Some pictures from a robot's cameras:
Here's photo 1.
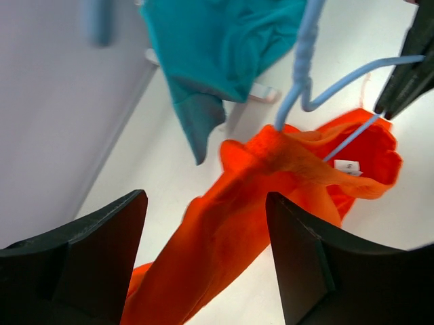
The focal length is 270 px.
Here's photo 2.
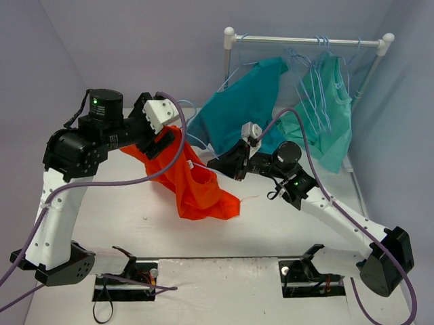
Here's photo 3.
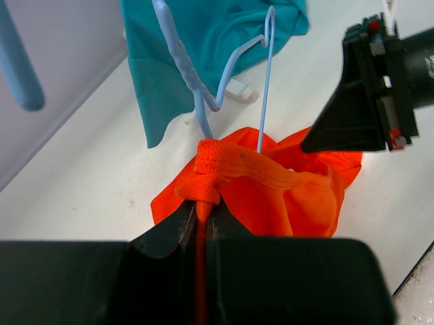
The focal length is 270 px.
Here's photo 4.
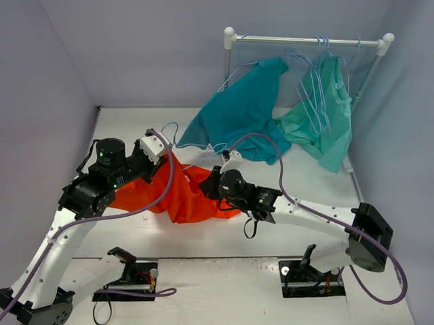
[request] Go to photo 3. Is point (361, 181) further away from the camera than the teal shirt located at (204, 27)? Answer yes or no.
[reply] No.
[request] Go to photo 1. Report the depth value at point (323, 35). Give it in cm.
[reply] Roughly 54.7 centimetres.
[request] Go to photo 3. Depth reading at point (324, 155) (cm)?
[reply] Roughly 40.2 centimetres.
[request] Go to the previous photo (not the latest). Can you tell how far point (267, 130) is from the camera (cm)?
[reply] Roughly 48.9 centimetres.
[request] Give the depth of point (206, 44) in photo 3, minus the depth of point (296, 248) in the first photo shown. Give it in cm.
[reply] 44.1 centimetres.
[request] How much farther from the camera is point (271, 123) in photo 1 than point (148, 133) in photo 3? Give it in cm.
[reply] 16.5 centimetres.
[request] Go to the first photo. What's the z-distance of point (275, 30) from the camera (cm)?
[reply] Roughly 56.0 centimetres.
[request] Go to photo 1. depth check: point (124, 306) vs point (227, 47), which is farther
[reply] Point (227, 47).
